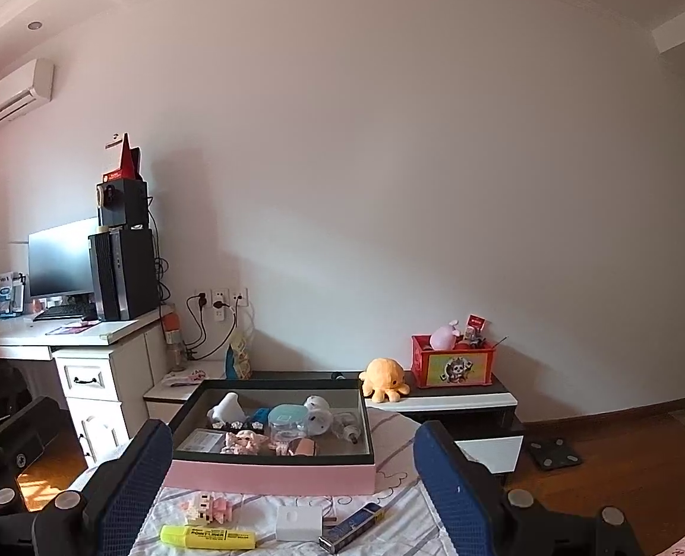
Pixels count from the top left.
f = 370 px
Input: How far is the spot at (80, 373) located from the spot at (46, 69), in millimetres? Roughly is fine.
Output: 1827
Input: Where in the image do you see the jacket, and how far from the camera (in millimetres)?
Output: Not in frame
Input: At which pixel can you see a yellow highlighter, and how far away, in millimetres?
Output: (207, 537), 274 mm
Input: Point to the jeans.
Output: Not in frame
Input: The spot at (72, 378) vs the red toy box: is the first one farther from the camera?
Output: No
